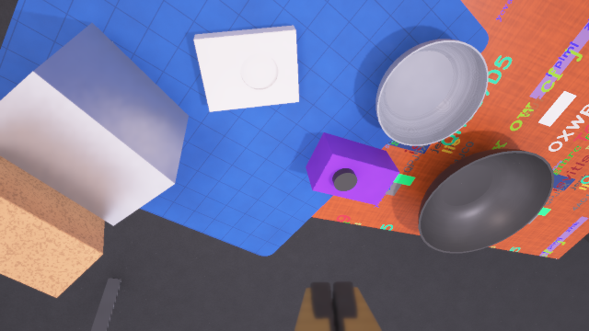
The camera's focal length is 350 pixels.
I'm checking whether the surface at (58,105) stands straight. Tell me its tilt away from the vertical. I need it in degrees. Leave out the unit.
90
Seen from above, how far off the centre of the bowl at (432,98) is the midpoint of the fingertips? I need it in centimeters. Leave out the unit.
18.5
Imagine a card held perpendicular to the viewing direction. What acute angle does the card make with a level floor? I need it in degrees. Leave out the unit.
37
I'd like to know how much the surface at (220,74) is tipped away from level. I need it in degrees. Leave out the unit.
0
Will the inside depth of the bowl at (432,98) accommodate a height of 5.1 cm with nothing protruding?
no
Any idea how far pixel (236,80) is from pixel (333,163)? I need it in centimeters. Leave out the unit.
13.6
